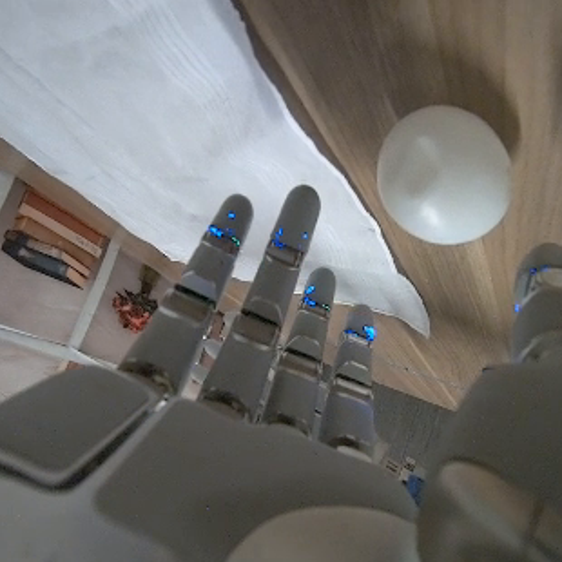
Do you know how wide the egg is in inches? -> 1.8
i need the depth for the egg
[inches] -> 5.3
